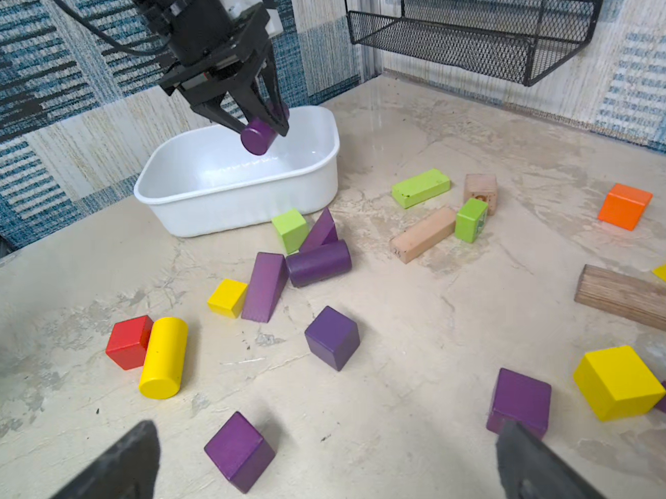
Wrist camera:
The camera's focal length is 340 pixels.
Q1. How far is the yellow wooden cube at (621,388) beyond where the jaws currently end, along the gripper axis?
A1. Roughly 8.8 centimetres.

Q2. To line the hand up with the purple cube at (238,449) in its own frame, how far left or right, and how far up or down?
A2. 5.9 centimetres to the left, 11.5 centimetres down.

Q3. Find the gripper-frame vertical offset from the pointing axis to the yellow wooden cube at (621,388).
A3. 7.2 centimetres down.

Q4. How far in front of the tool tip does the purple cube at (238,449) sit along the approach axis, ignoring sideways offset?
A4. Roughly 8.0 centimetres.

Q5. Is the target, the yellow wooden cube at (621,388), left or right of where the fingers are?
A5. Right.

